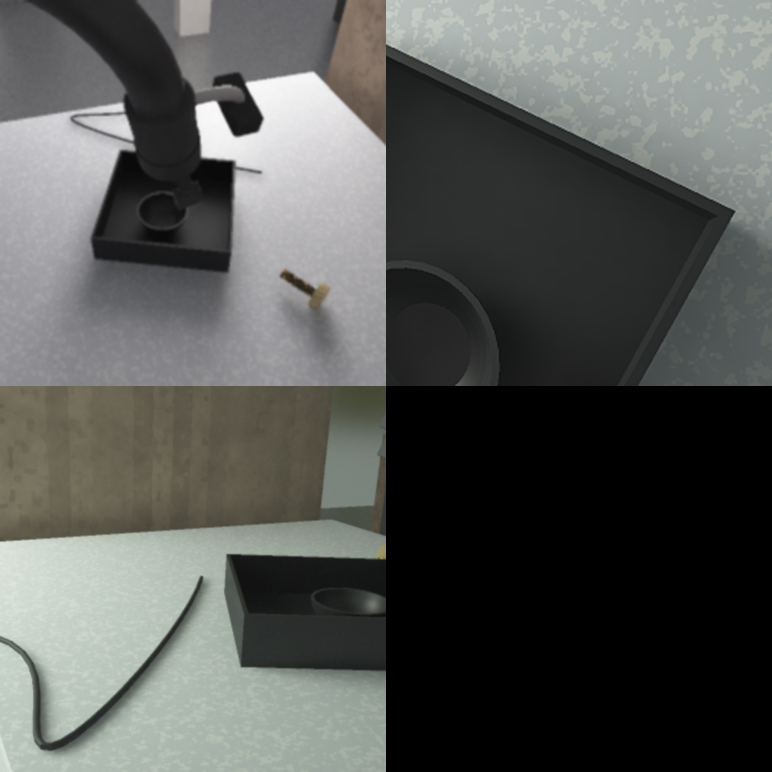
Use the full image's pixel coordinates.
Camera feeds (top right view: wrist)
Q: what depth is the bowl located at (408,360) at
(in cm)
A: About 27.0cm
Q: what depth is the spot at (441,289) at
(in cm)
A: About 26.4cm
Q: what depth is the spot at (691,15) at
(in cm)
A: About 27.3cm
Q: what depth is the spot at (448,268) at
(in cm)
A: About 27.5cm
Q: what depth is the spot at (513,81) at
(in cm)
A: About 28.1cm
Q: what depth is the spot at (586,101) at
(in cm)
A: About 27.6cm
